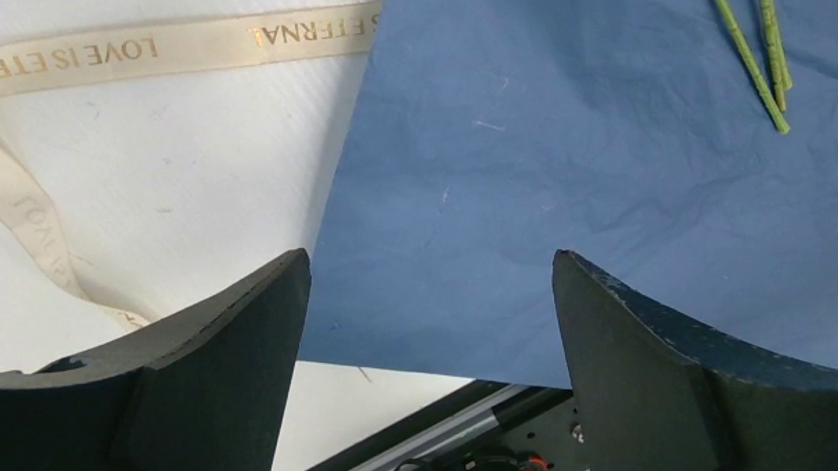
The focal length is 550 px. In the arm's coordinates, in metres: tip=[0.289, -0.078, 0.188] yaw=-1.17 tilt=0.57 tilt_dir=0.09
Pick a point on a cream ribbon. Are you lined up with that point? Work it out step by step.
Cream ribbon: pixel (64, 61)
Where the gripper would land: (379, 135)
Gap right in the image ≈ -0.152 m
Gap up in the image ≈ 0.041 m
Image right, in the arm's axes = (cos(yaw), sin(yaw)) = (cos(-1.17), sin(-1.17)) = (0.390, -0.921)
Image up, in the arm's axes = (-sin(yaw), cos(yaw)) = (0.921, 0.390)
Move = gap right * image right + gap up * image up = -0.152 * (0.390, -0.921) + 0.041 * (0.921, 0.390) = (-0.022, 0.156) m
Goal = tip + move = (0.289, -0.078) + (-0.022, 0.156) = (0.267, 0.078) m
Length of the move = sqrt((-0.022)^2 + 0.156^2) = 0.158 m
Lined up (within 0.02 m)? 0.158 >= 0.02, so no
